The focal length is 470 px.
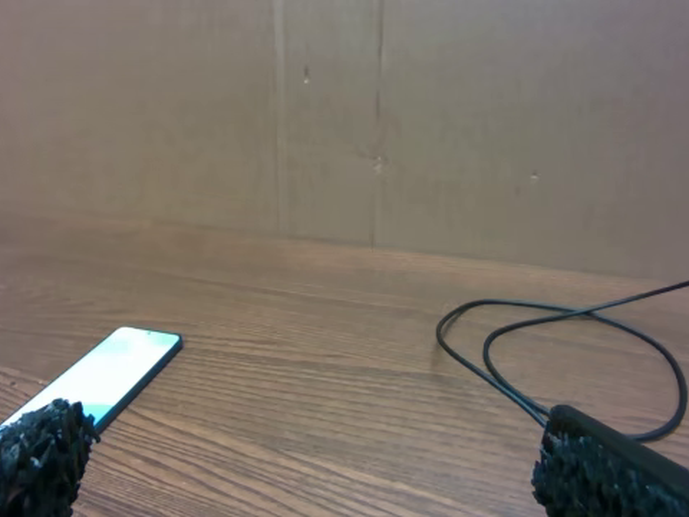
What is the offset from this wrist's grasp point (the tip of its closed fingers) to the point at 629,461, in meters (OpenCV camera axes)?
(0.049, -0.004, -0.022)

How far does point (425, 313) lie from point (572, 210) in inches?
9.06

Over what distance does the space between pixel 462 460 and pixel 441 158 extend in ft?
1.24

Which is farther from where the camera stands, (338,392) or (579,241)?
(579,241)

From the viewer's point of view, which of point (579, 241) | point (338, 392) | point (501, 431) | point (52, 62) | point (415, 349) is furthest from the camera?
point (52, 62)

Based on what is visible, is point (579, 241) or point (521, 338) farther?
point (579, 241)

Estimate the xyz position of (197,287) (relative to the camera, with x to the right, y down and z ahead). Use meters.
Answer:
(-0.176, 0.035, 0.549)

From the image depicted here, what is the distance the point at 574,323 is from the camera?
47.4 cm

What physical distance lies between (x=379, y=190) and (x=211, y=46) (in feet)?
0.99

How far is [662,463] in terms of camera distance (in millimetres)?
71

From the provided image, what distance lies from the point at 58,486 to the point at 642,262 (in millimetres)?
630

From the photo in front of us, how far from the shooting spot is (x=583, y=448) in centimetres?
8.4

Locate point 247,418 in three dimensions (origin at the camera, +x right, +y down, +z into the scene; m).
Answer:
(-0.075, 0.123, 0.355)

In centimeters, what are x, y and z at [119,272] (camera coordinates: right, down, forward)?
(-29.2, 1.8, 58.8)

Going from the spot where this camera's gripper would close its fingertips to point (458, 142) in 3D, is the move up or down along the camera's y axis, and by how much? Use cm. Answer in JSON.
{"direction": "up", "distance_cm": 17.6}

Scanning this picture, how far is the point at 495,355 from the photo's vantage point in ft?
1.40

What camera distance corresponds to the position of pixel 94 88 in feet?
2.32

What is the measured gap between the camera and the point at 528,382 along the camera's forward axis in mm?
395

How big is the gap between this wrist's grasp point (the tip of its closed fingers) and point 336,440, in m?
0.26

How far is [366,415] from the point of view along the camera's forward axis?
14.14 inches

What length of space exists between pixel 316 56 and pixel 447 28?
162mm

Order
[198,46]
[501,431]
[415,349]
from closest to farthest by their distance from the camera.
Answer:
1. [501,431]
2. [415,349]
3. [198,46]

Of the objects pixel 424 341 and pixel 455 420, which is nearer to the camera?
pixel 455 420

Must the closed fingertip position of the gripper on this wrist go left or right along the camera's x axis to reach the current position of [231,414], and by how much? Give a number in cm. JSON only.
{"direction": "left", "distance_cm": 8.3}

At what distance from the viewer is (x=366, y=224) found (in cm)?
65.4

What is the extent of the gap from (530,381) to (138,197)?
2.140 feet

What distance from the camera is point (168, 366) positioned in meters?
0.41
